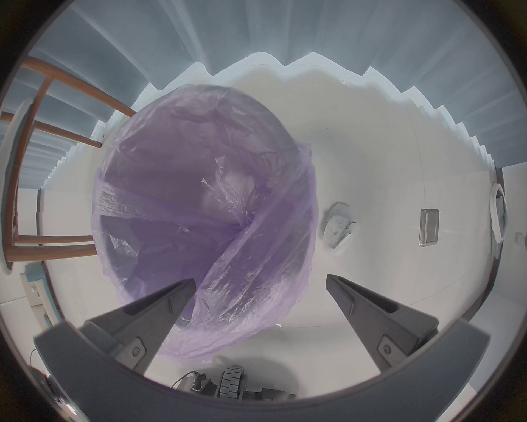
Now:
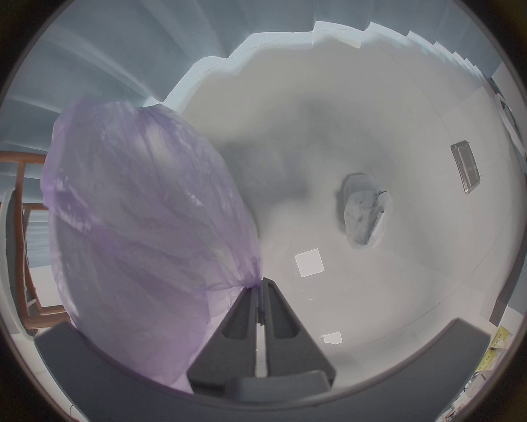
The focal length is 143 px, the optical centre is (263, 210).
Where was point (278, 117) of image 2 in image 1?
[306, 141]
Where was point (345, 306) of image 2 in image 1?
[306, 289]
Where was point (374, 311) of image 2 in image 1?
[324, 300]
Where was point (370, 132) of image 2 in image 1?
[364, 178]
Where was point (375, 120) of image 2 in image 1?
[371, 171]
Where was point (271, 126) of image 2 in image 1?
[299, 145]
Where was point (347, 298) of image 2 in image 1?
[309, 284]
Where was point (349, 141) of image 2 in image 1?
[347, 179]
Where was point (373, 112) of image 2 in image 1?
[373, 165]
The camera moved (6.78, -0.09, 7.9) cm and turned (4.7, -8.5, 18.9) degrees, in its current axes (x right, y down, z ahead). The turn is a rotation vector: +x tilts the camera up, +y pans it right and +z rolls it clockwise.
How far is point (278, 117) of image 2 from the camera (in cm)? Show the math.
Same point in image 1: (306, 141)
Lens distortion: too large to triangulate
Depth ≈ 24.0 cm
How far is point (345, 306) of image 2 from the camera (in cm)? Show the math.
Same point in image 1: (306, 289)
Lens distortion: too large to triangulate
Depth ≈ 19.6 cm
